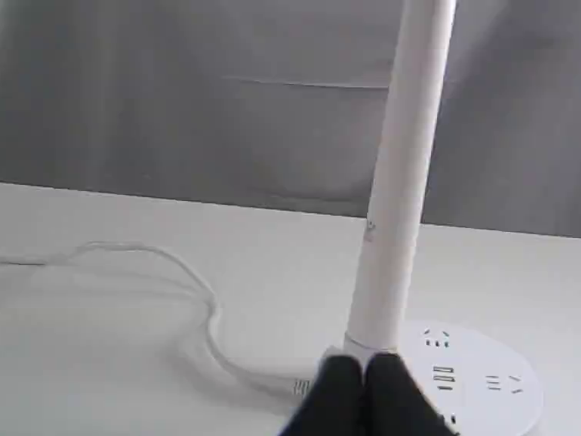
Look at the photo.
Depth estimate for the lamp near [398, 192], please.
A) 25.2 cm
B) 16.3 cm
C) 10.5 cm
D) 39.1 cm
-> D)
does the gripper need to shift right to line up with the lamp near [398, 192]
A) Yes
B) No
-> A)
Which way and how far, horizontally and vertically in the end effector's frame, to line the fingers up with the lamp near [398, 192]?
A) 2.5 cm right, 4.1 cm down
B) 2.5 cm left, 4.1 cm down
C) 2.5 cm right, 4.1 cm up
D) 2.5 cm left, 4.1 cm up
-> A)
